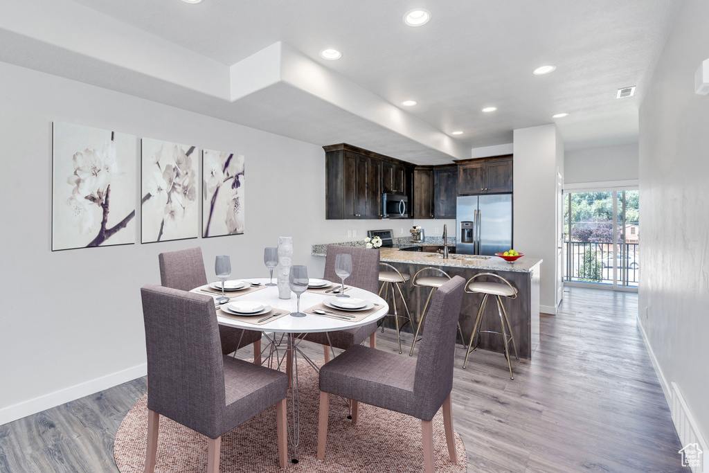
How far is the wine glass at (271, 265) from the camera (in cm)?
227.1
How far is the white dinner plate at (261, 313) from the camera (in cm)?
168.7
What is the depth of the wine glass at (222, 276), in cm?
202.7
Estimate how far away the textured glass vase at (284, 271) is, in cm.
200.4
